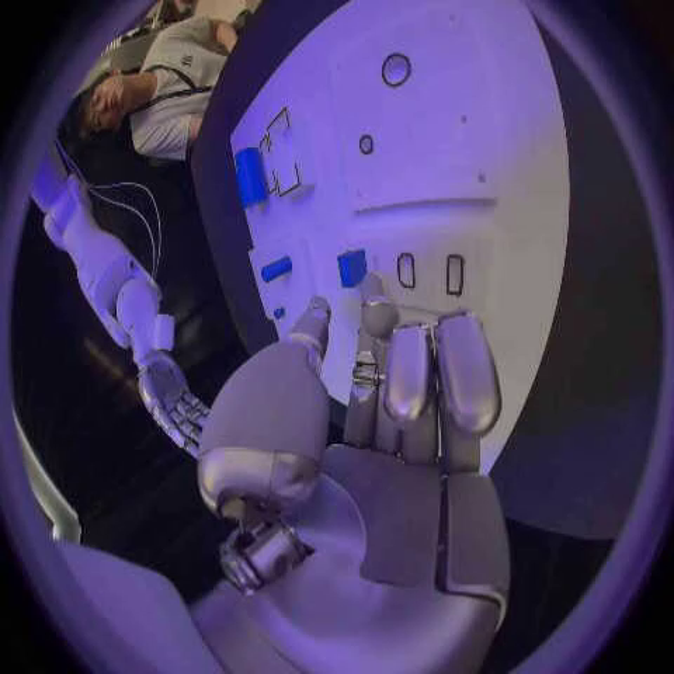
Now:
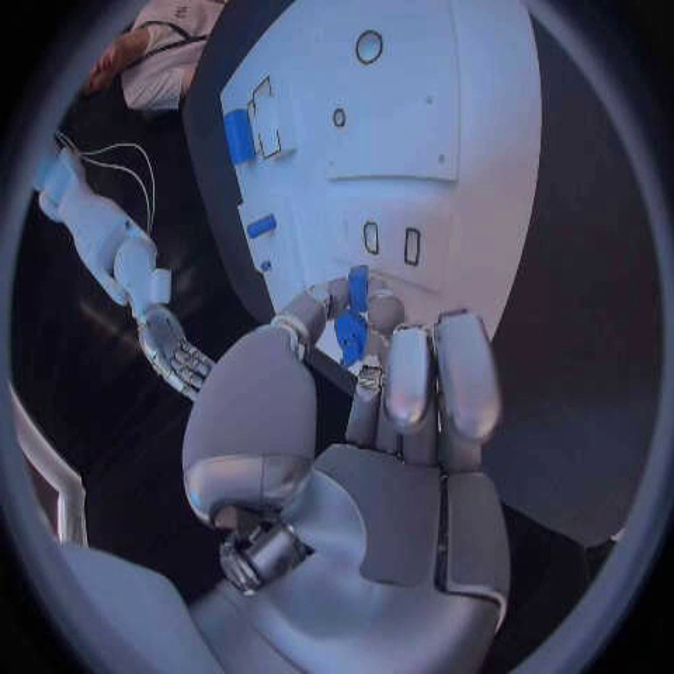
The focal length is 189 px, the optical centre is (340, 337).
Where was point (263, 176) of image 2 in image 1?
[277, 216]
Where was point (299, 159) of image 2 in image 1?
[319, 194]
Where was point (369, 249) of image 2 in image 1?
[404, 283]
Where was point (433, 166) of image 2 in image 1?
[473, 186]
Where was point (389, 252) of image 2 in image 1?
[428, 283]
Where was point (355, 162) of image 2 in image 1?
[387, 189]
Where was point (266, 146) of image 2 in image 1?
[281, 183]
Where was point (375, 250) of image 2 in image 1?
[411, 284]
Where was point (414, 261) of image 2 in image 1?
[458, 291]
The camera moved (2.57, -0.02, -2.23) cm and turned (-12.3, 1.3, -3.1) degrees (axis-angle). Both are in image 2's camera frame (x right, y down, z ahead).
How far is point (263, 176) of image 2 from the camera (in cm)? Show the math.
Match in image 1: (277, 216)
Lens distortion: too large to triangulate
Estimated depth ≈ 21.1 cm
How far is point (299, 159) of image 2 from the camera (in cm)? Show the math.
Match in image 1: (319, 194)
Lens distortion: too large to triangulate
Estimated depth ≈ 16.1 cm
